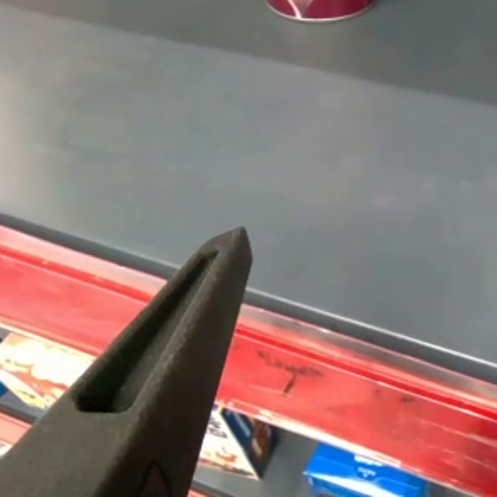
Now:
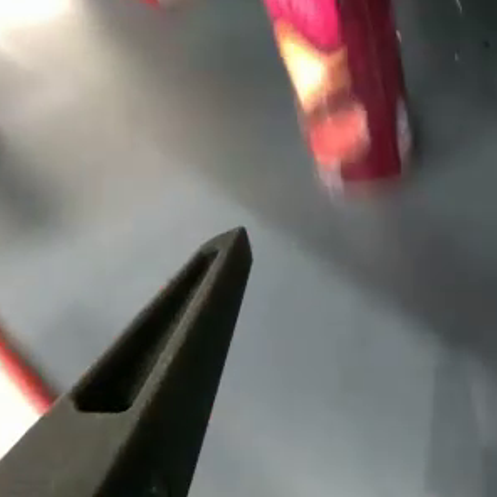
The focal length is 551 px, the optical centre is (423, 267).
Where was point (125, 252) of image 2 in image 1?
[43, 100]
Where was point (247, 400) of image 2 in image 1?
[270, 182]
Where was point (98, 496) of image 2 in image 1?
on the gripper
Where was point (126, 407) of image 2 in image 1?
on the gripper
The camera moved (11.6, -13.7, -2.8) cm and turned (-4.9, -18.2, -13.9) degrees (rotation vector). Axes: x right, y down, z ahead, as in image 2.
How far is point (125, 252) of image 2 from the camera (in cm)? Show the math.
Same point in image 1: (43, 100)
Lens distortion: small
Corrected for the turn = (43, 100) rotated by (4.9, 18.2, 13.9) degrees = (300, 15)
Shift in y = 15 - 252 = -237 px
Pixels from centre = 15 - 267 = -252 px
Depth = (focal length * move down - pixels from centre * move ahead) / shift = (551 * (-13.7) - (-252) * (-2.8)) / (-237) = (-7548.7 - 705.6) / (-237) = -8254.3 / (-237) = 34.8 cm
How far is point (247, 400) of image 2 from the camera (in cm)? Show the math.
Same point in image 1: (270, 182)
Lens distortion: small
Corrected for the turn = (270, 182) rotated by (4.9, 18.2, 13.9) degrees = (476, 123)
Shift in y = 123 - 400 = -277 px
Pixels from centre = 123 - 267 = -144 px
Depth = (focal length * move down - pixels from centre * move ahead) / shift = (551 * (-13.7) - (-144) * (-2.8)) / (-277) = (-7548.7 - 403.2) / (-277) = -7951.9 / (-277) = 28.7 cm
